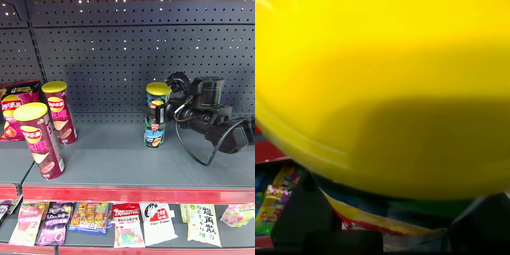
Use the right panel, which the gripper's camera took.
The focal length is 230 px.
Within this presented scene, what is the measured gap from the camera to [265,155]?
42.1cm

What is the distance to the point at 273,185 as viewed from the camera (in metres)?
0.812

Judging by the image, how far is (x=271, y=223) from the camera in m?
0.716

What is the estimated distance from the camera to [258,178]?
2.763 feet

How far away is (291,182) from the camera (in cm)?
81.4

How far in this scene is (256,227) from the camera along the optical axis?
71.9 cm

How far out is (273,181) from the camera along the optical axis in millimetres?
831

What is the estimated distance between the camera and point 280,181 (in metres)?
0.821
